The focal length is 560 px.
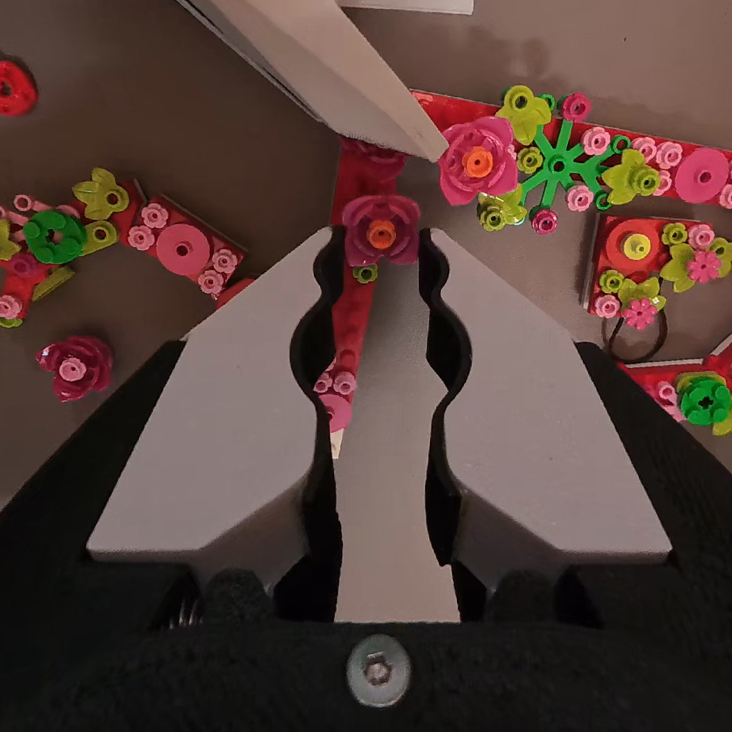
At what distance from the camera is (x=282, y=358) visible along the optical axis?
9.3 centimetres

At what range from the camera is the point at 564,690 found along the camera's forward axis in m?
0.053

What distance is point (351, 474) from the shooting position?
0.216 m

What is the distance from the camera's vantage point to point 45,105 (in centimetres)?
16.6

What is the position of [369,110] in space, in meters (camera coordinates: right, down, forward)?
(0.001, -0.055, 0.111)

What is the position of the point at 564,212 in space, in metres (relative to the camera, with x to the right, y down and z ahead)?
(0.065, -0.052, 0.173)

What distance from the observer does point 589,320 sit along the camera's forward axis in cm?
18.8

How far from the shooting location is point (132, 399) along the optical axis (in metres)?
0.087

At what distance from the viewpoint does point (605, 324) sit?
0.188 m

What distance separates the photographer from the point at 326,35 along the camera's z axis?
9.7 centimetres

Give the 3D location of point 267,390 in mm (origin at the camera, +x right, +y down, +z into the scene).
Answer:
(-15, 2, 88)

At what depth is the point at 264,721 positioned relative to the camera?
0.053 m
